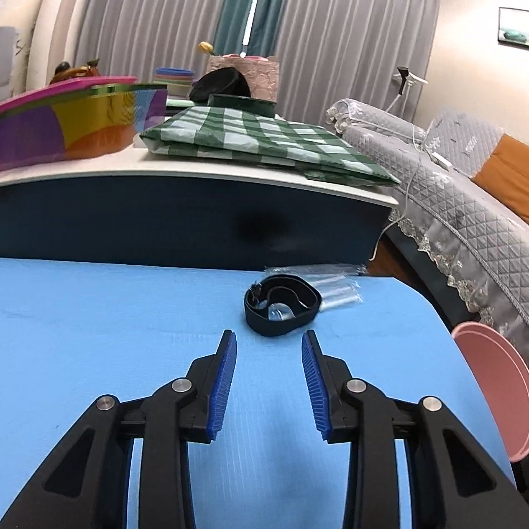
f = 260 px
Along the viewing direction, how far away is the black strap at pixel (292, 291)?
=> 21.0 cm
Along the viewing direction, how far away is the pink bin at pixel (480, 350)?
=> 33.3 cm
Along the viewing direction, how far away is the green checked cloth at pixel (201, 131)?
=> 20.1 cm
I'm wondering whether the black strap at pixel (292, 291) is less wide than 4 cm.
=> No
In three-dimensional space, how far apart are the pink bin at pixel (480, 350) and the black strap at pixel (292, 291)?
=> 39.9 cm
